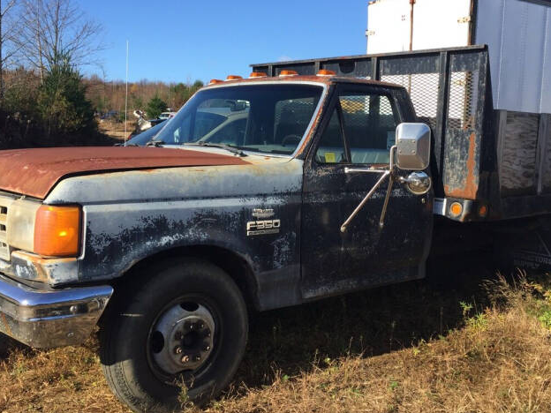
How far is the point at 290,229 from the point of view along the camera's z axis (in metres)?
3.45

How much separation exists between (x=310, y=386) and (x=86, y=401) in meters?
1.32

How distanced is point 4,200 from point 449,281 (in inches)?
162

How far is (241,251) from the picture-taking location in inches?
127

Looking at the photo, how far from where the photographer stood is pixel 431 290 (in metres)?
5.46

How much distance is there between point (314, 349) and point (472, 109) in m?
2.13

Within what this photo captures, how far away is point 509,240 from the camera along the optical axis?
5.50m

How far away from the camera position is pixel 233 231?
3197mm

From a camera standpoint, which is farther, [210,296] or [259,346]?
[259,346]

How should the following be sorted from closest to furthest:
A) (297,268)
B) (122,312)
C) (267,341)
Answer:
(122,312) → (297,268) → (267,341)

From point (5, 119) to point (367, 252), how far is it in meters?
14.1

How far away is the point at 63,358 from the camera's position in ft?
12.4

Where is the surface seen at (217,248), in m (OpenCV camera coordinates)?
(-0.33, 0.24, 3.27)

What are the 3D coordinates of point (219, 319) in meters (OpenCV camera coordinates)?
(-0.32, 0.65, 3.26)

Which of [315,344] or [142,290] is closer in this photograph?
[142,290]

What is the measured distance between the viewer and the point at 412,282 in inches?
224

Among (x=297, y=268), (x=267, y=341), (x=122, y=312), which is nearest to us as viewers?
(x=122, y=312)

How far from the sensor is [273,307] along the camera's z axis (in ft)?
11.5

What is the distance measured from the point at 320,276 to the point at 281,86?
1399 mm

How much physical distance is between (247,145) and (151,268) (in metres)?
1.28

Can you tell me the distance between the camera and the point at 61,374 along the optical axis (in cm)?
363

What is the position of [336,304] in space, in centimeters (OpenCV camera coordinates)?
(54, 85, 500)

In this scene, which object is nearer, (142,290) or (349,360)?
(142,290)
